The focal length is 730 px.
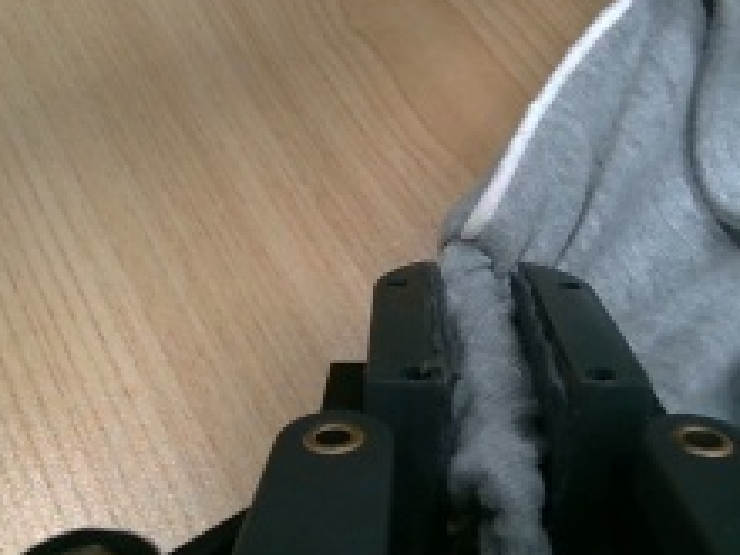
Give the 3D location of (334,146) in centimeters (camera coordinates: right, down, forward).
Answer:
(-0.6, -2.4, 13.7)

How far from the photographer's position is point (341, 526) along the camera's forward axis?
0.191 ft

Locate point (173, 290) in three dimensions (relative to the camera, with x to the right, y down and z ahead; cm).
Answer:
(-3.2, 0.2, 12.1)

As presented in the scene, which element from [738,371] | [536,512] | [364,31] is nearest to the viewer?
[536,512]

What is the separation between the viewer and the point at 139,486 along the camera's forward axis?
4.13 inches

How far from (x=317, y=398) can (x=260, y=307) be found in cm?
1.8

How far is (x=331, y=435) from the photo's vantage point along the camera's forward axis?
71 millimetres

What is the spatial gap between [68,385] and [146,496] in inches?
0.84

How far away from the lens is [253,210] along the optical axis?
129 mm

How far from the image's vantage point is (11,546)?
0.100 metres

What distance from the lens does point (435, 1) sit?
15.7cm

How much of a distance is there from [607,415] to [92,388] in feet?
0.251

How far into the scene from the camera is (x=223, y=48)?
147mm

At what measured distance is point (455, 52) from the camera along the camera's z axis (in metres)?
0.150

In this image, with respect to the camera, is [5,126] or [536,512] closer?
[536,512]

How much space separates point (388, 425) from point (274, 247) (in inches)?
2.22

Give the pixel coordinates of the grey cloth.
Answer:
(486, 388)

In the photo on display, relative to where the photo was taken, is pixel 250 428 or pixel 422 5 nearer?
pixel 250 428
